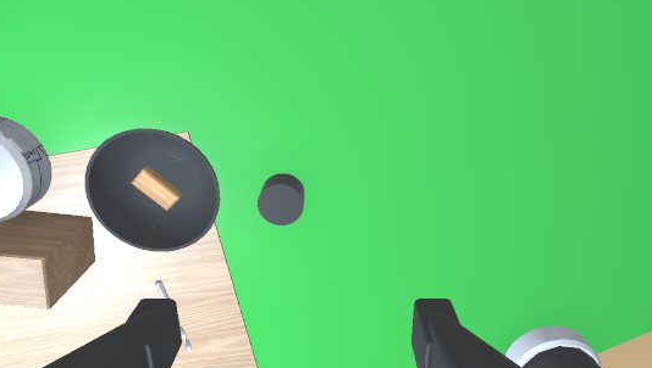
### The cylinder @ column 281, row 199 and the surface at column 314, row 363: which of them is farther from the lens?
surface at column 314, row 363

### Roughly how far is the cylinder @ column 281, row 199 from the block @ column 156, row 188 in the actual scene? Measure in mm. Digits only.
106

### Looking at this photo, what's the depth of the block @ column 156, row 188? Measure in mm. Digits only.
360

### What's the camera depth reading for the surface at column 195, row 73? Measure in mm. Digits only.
342

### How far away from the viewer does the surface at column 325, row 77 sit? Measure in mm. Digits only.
343

